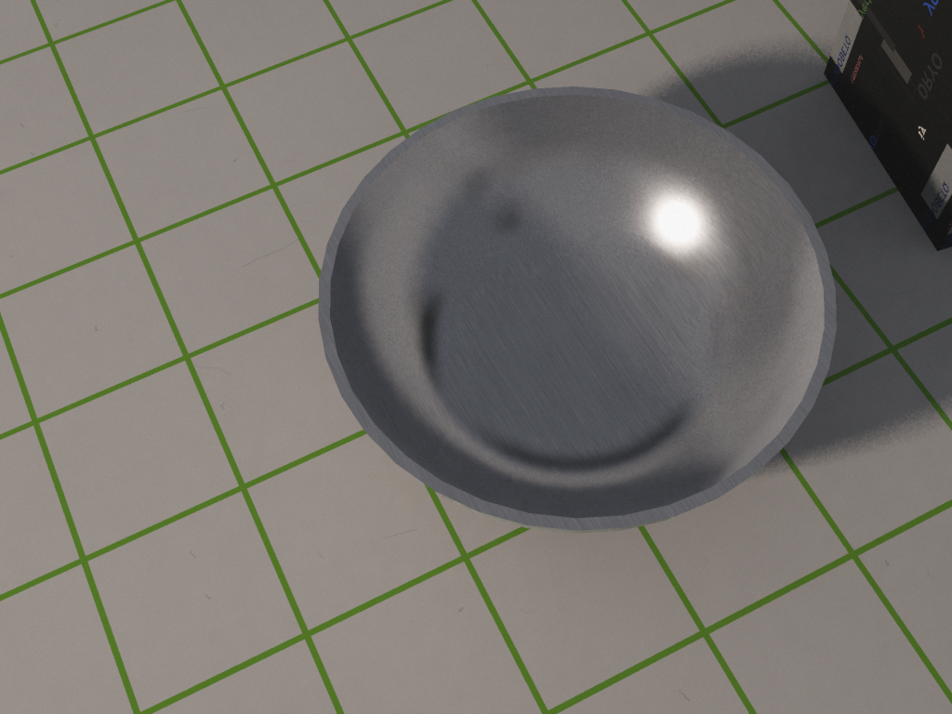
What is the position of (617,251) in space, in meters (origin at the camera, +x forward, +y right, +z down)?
(0.345, 0.042, -0.031)

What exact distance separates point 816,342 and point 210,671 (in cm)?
17.4

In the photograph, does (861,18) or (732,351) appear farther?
(861,18)

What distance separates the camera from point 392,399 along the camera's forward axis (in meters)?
0.309

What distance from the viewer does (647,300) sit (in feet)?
1.115

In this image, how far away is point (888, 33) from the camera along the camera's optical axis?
339 mm

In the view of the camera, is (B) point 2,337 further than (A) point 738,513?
Yes

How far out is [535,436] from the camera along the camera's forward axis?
0.320 m

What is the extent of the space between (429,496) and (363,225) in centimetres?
7.6

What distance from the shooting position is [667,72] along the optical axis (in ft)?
1.266

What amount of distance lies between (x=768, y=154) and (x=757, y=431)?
0.114 m

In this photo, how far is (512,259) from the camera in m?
0.346

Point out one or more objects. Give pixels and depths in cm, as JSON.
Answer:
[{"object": "bowl", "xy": [577, 309], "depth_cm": 33.9}]

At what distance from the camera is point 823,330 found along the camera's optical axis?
11.41 inches

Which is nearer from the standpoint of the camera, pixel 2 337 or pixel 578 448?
pixel 578 448

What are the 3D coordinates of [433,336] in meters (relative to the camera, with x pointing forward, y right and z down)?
(0.333, -0.012, -0.006)

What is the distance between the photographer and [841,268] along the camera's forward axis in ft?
1.143

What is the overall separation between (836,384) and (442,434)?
11.3cm
